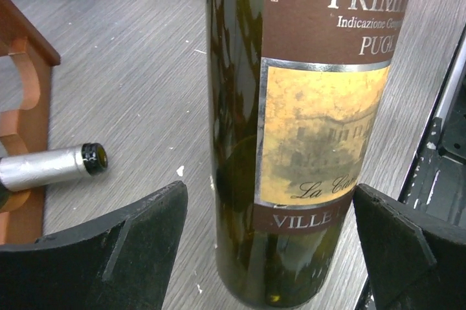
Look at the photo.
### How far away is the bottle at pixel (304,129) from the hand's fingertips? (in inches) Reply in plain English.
approx 2.4 inches

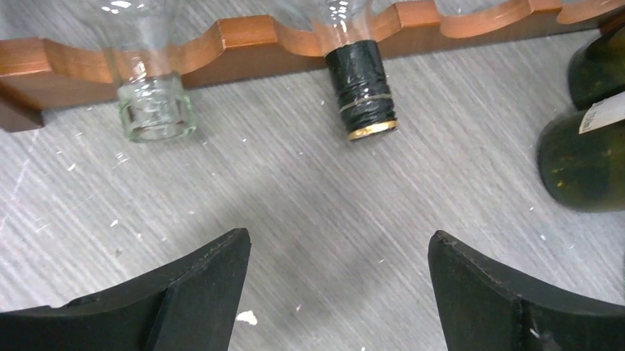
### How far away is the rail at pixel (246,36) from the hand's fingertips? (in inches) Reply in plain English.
approx 4.1 inches

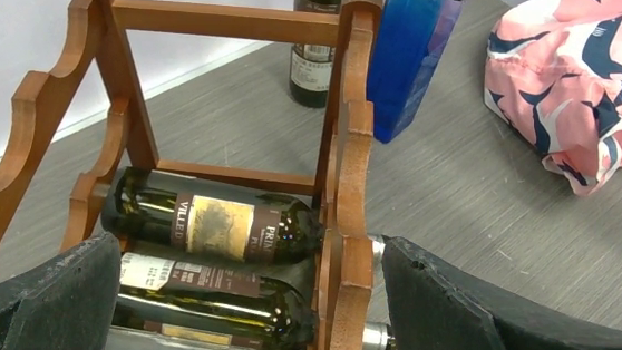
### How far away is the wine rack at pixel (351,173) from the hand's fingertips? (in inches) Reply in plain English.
approx 5.7 inches

